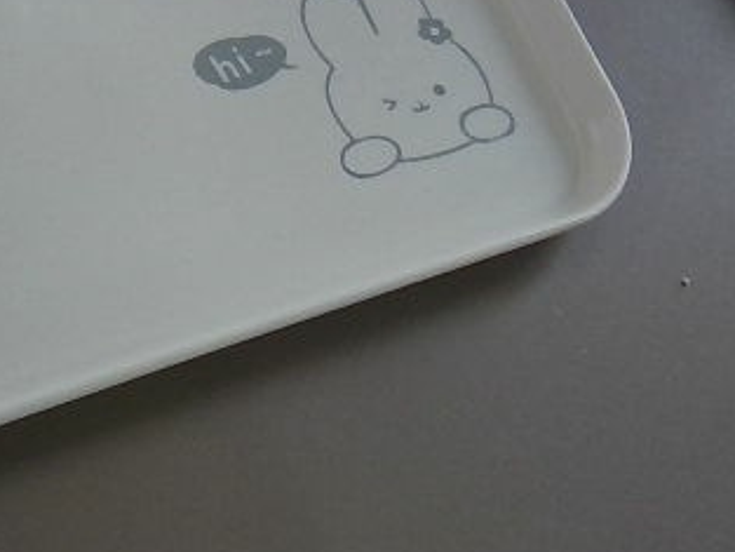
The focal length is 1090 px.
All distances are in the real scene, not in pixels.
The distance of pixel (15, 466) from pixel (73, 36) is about 119mm.
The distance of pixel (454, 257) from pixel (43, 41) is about 124mm.
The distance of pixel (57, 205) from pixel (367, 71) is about 101mm.
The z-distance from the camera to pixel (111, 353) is 265mm.
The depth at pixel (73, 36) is 298mm.
